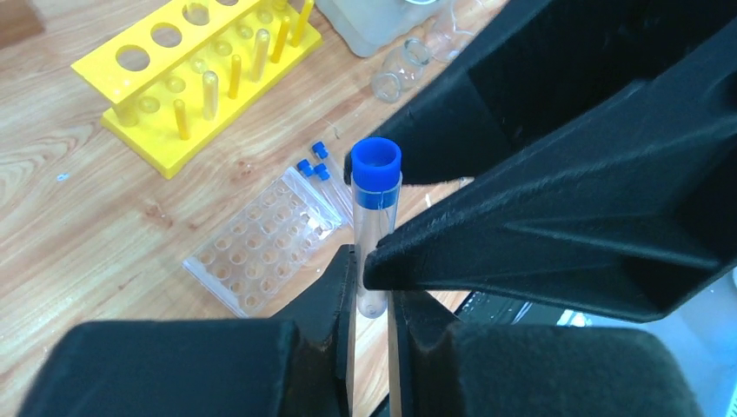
How far must I push the gripper forward so the fingertips line up with the blue cap seen at x=318, y=148, in cm?
23.1 centimeters

So is the blue cap seen at x=318, y=148 left of the fingers, or right of them?
Left

The distance from the gripper fingertips to the tube seen at x=375, y=152 is what, in cm?
6.3 centimeters

